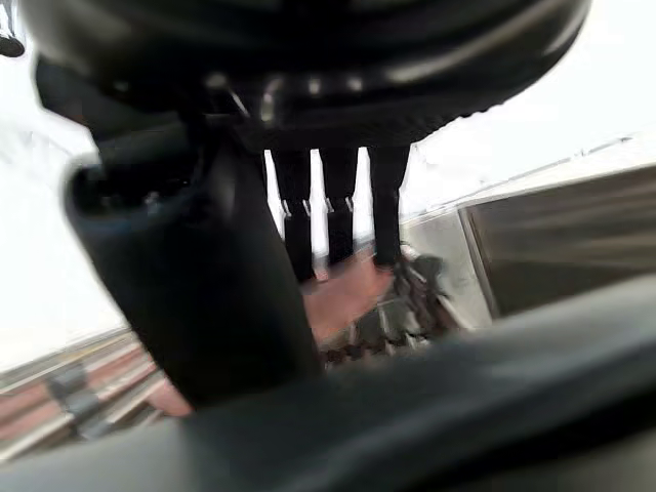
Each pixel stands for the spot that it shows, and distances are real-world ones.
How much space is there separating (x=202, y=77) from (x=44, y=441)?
7.89 inches

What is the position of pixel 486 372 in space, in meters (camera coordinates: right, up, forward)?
(0.026, -0.020, 0.051)

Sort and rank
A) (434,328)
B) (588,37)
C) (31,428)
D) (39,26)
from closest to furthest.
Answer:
(39,26)
(434,328)
(31,428)
(588,37)

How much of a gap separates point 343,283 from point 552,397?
88 millimetres

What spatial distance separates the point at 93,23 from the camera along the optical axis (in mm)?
40

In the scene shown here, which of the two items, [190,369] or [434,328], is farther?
[434,328]

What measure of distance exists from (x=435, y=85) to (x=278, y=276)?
0.152 ft

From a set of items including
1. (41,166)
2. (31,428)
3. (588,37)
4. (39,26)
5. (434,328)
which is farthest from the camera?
(41,166)

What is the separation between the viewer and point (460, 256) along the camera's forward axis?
0.983 ft

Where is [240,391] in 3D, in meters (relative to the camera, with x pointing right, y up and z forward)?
(-0.020, -0.031, 0.068)

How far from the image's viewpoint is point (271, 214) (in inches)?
2.50

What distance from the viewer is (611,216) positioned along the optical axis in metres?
0.185

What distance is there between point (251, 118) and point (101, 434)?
0.196 meters

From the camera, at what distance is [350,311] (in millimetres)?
122

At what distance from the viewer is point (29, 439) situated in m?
0.170

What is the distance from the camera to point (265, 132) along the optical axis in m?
0.055

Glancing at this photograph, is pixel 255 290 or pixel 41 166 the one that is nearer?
pixel 255 290

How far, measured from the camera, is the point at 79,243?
53mm

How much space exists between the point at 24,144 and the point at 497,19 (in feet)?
2.574

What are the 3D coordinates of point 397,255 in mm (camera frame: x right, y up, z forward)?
(29, -2, 138)

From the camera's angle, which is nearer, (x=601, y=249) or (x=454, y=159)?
(x=601, y=249)

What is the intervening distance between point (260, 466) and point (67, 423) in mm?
174

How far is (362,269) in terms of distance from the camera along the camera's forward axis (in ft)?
0.437
